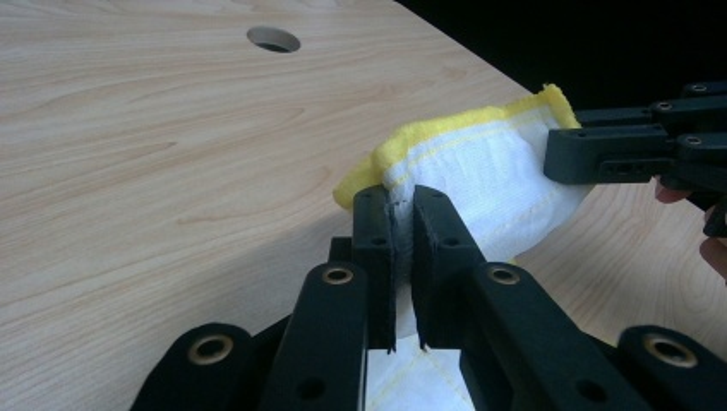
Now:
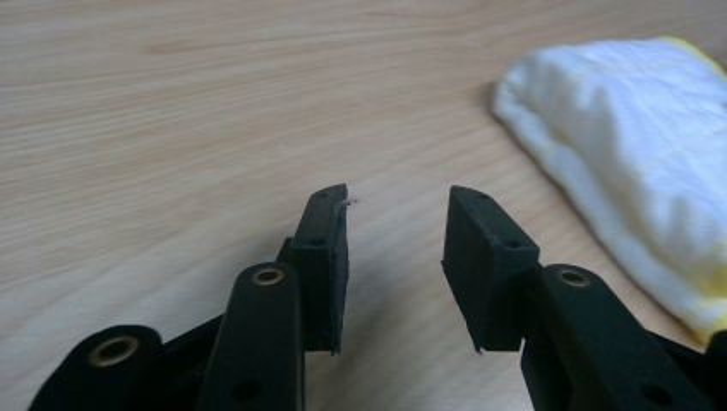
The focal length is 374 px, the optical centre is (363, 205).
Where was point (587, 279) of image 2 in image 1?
on the gripper
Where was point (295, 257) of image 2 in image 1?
on the gripper
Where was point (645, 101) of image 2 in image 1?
hidden
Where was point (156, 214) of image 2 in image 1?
out of view
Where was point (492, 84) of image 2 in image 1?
hidden
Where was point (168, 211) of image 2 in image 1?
out of view
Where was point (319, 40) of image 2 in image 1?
[102, 281]
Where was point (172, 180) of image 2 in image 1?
out of view
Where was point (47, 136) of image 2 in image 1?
out of view
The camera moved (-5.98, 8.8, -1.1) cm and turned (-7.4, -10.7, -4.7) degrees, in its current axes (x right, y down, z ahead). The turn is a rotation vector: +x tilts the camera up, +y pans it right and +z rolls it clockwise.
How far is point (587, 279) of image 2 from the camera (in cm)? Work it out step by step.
Match in image 1: it moves with the camera, so can't triangulate
Depth ≈ 6.7 cm
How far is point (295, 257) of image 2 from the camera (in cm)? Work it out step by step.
Match in image 1: it moves with the camera, so can't triangulate
Depth ≈ 7.5 cm
